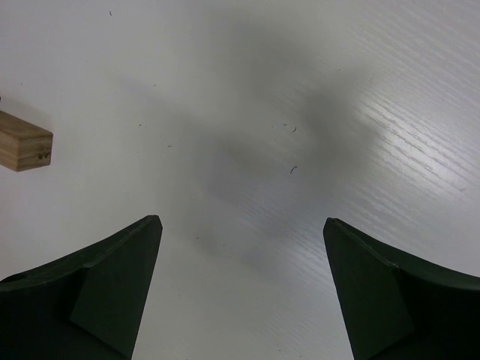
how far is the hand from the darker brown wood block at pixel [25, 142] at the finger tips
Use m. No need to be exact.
Approximately 0.19m

